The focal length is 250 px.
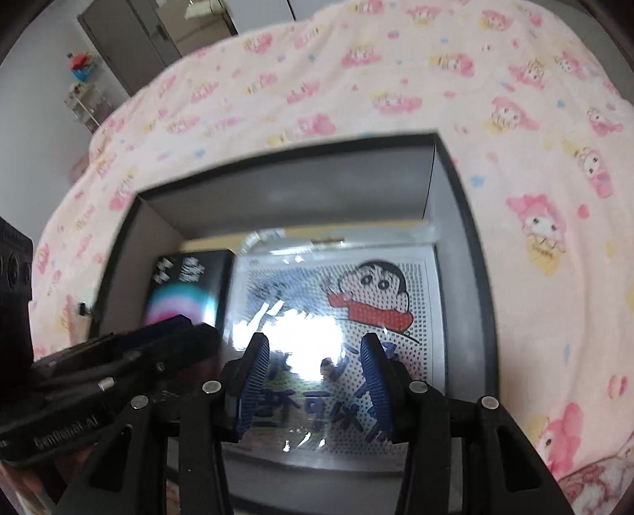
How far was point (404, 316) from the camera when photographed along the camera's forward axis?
16.4 cm

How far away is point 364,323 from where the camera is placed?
16.8 centimetres

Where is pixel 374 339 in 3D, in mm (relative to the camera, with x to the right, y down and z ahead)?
(26, 37, 107)

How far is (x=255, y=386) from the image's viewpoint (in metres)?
0.083

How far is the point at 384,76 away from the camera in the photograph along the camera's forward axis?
37.9 cm

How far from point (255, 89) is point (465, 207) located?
56.5 cm

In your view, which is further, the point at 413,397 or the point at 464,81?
the point at 464,81

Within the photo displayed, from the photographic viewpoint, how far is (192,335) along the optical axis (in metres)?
0.103

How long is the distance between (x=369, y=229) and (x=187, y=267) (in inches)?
6.92

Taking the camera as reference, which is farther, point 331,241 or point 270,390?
point 331,241

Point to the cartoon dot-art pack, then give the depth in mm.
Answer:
(358, 296), 178 mm

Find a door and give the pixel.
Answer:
(125, 39)

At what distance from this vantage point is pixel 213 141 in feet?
1.196

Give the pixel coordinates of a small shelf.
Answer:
[84, 96]

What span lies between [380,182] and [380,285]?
0.287ft

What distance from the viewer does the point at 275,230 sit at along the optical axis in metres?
0.247

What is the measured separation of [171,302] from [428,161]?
258 millimetres

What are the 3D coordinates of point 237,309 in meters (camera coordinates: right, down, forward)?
(-0.065, 0.043, 0.197)

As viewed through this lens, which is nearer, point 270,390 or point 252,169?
point 270,390

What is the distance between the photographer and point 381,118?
0.324 meters
